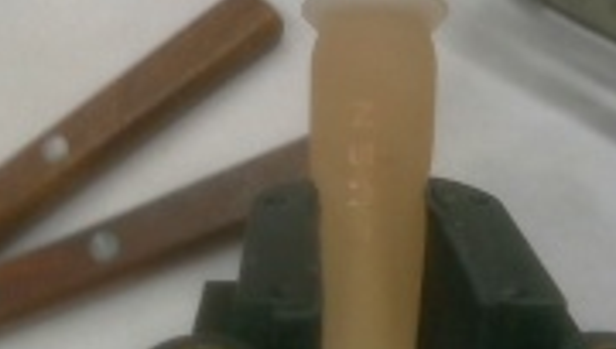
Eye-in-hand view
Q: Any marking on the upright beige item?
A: faint raised lettering along its length
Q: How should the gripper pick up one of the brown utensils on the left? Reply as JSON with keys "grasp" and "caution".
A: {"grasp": "close the jaws across the narrow width of the handle", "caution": "the working end is out of view and could be sharp, so keep it pointed away from people"}
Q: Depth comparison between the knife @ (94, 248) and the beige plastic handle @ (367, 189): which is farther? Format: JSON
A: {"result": "knife"}
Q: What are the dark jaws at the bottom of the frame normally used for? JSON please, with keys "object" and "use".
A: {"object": "gripper jaws", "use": "grasping and holding items"}
